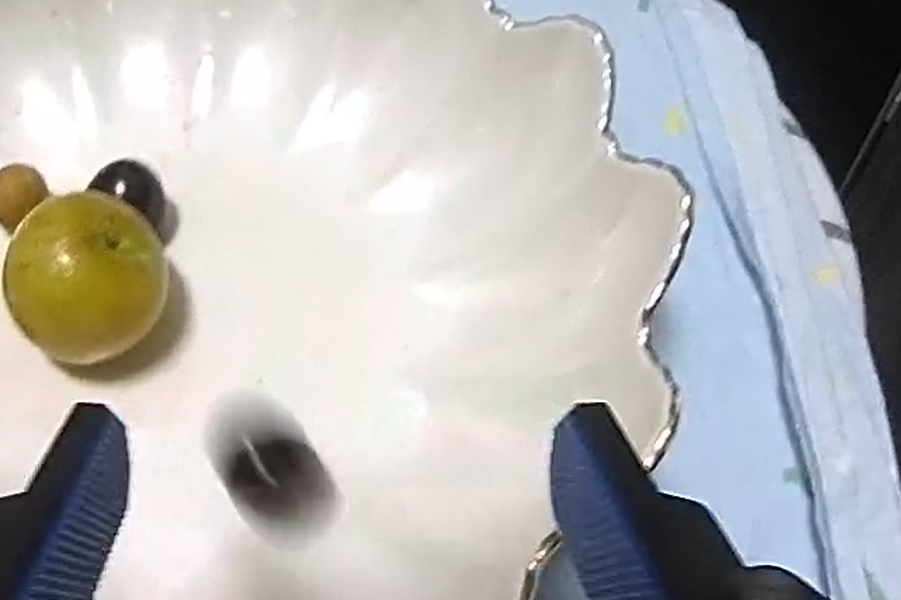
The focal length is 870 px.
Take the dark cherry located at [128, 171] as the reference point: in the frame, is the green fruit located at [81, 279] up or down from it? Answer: down
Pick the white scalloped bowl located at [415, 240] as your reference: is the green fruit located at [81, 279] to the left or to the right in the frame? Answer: left
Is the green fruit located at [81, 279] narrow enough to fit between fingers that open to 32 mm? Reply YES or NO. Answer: NO
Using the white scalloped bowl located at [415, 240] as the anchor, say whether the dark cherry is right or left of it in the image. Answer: left
